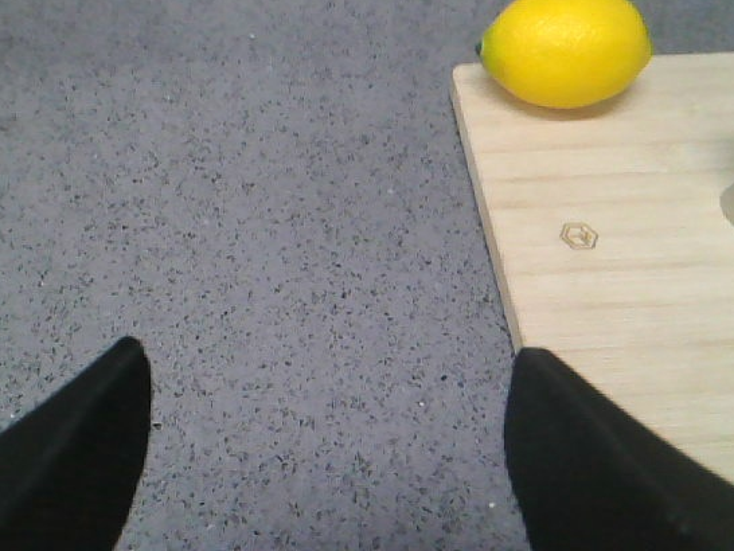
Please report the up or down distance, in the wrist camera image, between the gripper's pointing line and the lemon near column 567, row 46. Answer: up 2.7 centimeters
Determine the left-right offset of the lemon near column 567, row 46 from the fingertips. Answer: right 12.2 centimeters
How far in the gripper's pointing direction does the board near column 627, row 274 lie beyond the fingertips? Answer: 17.7 centimeters
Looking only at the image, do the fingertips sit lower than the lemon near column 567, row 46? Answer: yes
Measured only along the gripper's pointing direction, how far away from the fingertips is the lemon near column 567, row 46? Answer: 24.4 centimeters
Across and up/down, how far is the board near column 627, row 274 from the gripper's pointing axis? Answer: right 13.8 centimeters, down 6.8 centimeters
